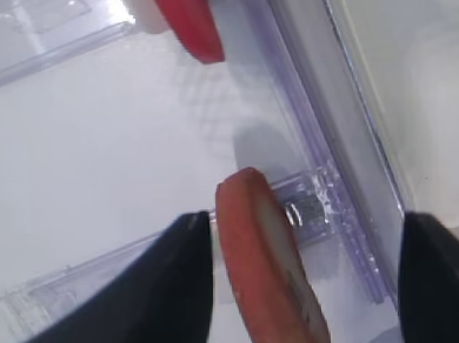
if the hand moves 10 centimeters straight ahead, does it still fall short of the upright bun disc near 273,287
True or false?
False
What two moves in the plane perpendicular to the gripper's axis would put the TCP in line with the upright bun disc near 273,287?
Left 1.1 centimeters and down 5.9 centimeters
